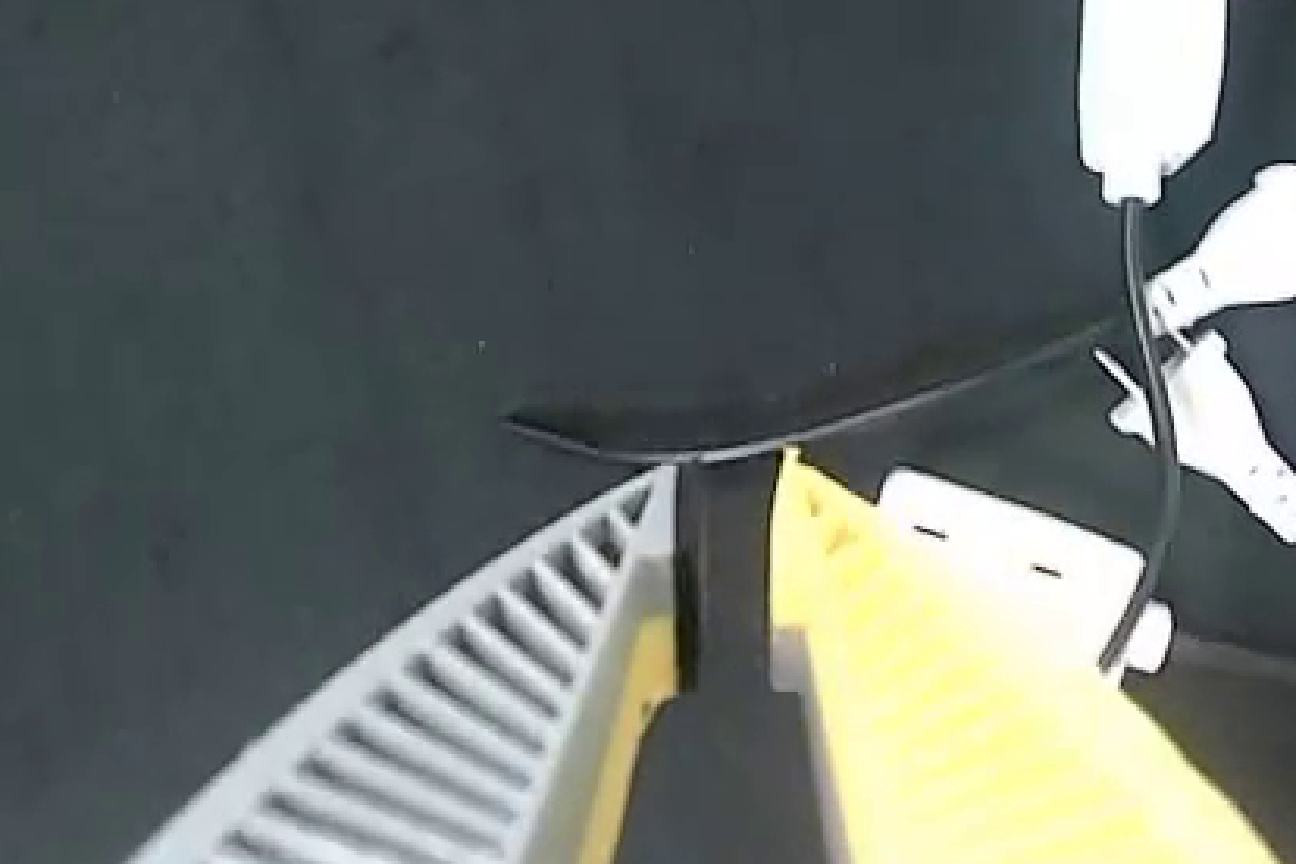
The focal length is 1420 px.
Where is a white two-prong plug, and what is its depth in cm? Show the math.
Position in the image: (1275, 245)
Endpoints: (1253, 183), (1286, 301)
Apparent span = sqrt((1286 - 1253)**2 + (301 - 183)**2) = 123 px
Physical span ~ 2.2 cm
Distance from the camera = focal length * physical span / apparent span = 1420 * 2.2 / 123 = 25.4 cm
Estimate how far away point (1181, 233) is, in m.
0.266
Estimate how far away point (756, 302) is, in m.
0.276
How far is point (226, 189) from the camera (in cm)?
29.2
